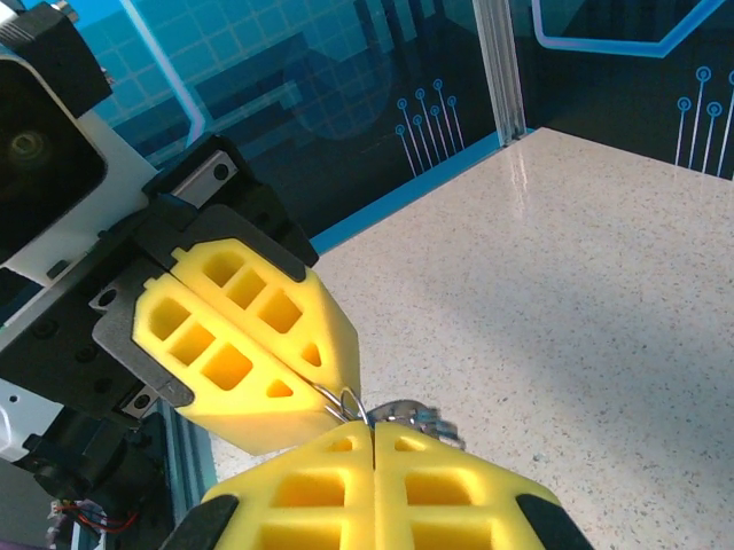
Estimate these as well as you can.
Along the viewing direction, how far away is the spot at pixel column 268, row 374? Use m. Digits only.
0.113

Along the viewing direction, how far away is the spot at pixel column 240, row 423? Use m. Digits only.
0.113

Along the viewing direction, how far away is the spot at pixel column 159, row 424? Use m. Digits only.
0.552

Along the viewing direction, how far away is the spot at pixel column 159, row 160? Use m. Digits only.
0.648

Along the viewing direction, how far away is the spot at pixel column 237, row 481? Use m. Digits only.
0.067

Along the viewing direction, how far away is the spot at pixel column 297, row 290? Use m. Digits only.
0.123

